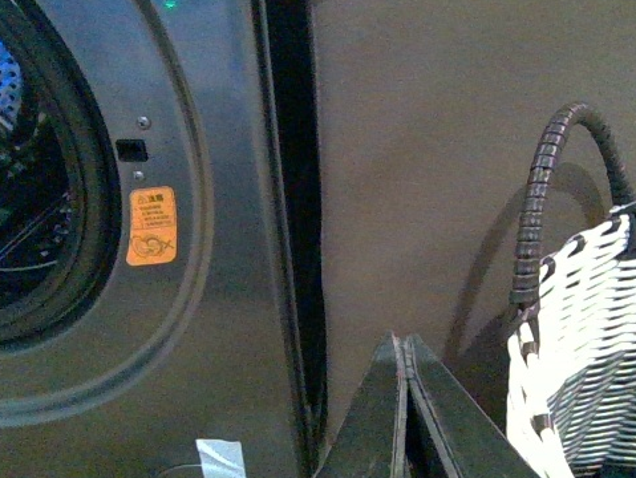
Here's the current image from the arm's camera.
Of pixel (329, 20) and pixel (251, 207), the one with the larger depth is pixel (251, 207).
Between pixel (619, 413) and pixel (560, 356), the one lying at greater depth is pixel (619, 413).
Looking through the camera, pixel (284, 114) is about 0.324 m away.
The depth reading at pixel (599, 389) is 0.339 m.
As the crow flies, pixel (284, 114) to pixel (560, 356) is 0.213 m.
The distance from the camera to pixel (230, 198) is 0.326 m.
